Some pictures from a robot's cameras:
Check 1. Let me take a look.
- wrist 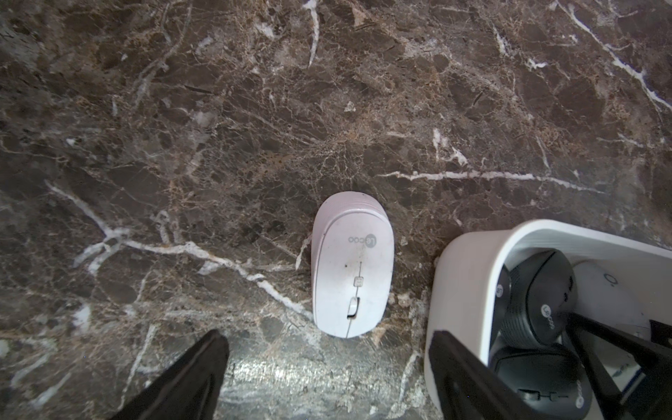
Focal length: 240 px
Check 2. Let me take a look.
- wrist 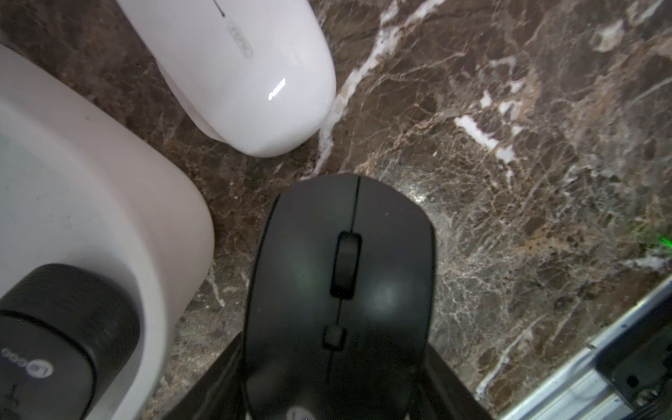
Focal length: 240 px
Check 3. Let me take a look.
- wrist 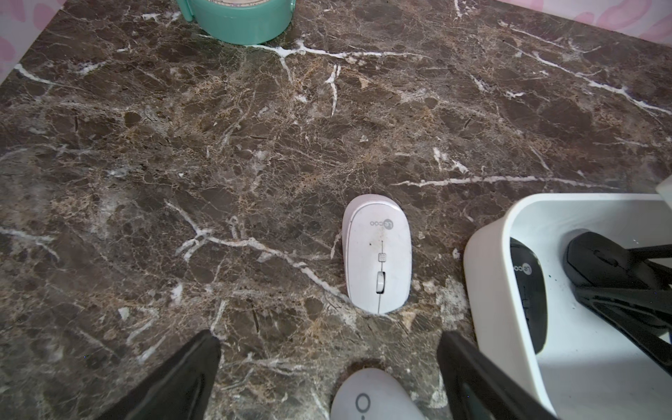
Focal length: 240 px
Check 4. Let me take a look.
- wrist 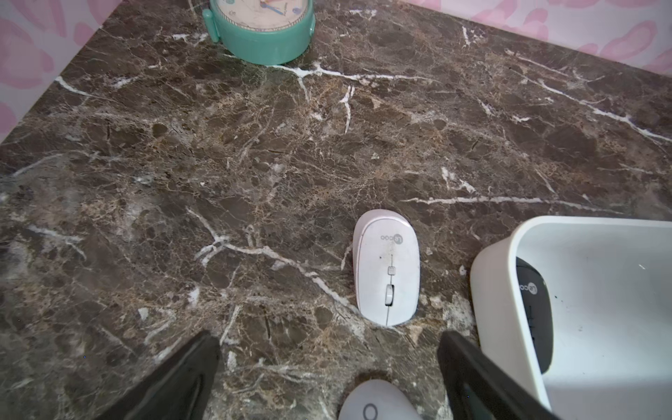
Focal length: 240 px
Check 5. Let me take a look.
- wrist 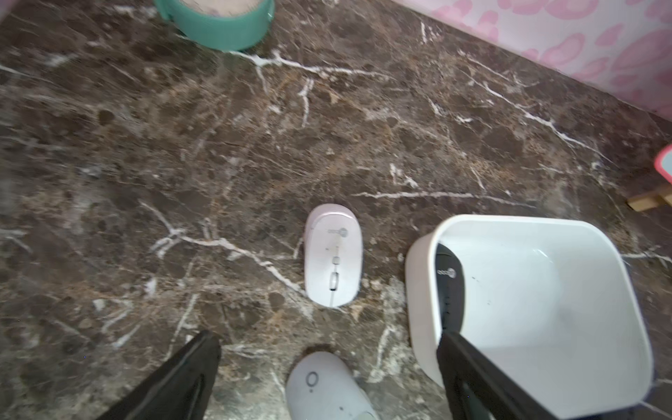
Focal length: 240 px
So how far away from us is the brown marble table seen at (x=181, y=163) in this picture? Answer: 0.246 m
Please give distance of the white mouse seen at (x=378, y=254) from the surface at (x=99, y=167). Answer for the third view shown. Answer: 0.264 m
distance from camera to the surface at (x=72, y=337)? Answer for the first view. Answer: 0.140 m
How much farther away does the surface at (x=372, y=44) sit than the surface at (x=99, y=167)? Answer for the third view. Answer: 0.085 m
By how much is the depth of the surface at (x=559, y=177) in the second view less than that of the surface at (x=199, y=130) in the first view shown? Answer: 0.034 m
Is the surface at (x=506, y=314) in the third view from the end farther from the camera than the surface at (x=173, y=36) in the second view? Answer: Yes
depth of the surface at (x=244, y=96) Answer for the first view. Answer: 0.172 m
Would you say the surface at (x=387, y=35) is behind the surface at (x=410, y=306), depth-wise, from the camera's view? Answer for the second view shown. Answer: Yes
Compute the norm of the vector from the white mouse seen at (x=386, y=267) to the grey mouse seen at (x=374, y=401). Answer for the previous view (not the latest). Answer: 0.092 m
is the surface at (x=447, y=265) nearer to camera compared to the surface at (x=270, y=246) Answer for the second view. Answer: No
